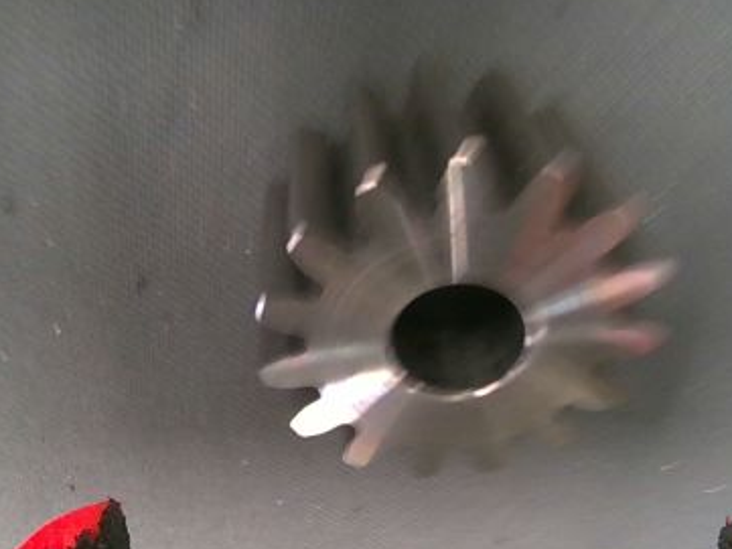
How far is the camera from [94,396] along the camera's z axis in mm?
113

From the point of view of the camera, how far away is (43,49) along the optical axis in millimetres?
87

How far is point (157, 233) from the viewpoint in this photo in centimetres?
10.0

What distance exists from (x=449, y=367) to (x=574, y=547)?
0.073 metres

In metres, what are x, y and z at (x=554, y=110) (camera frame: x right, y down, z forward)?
(0.022, -0.019, 0.095)

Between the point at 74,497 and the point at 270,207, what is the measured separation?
0.063 metres

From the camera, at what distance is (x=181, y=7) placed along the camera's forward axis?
86mm

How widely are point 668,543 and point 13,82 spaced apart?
13.0 centimetres

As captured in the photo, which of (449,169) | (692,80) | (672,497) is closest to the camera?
(449,169)

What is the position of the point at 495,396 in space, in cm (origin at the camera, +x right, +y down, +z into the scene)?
(1.5, 1.4, 8.8)

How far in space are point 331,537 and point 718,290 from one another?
0.245ft

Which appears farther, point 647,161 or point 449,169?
point 647,161

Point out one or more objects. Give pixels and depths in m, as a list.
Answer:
- loose gear (463, 319): 0.087 m

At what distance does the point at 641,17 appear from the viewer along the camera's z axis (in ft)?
0.295

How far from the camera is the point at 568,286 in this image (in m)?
0.080

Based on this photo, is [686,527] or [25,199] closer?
[25,199]

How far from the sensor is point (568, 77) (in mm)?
93

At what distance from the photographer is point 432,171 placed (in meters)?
0.094
